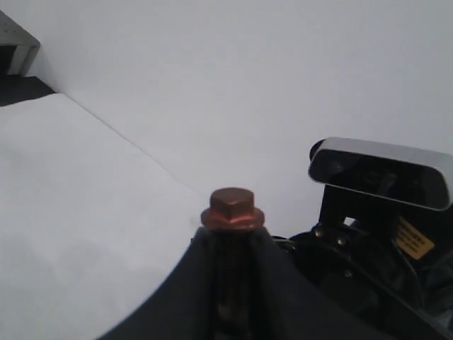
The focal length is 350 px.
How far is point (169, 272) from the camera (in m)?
0.544
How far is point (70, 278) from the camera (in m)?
0.437
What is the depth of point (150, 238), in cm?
57.6
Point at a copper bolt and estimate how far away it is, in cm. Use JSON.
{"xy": [231, 212], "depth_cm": 10.7}
